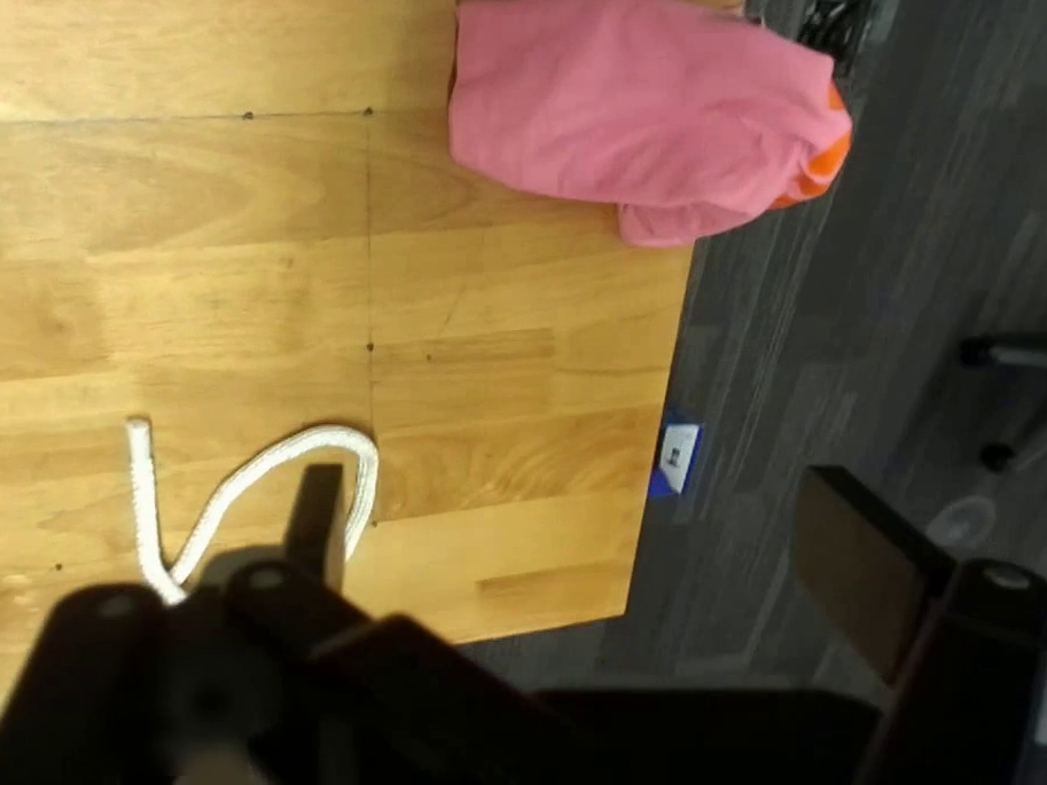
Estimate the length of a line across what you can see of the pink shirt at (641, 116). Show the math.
Actual size ≈ 21.0 cm
Opposite edges: (454, 57), (834, 177)
Size in the image = √((834 − 454)² + (177 − 57)²) = 398 px
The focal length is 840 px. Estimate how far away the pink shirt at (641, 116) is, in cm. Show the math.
Distance = focal length × actual size ÷ size in the image = 840 × 21.0 ÷ 398 = 44.3 cm
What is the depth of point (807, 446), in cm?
198.3
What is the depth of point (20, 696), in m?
0.091
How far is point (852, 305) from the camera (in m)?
1.805
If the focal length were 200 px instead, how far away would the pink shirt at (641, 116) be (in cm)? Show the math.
Distance = focal length × actual size ÷ size in the image = 200 × 21.0 ÷ 398 = 10.6 cm
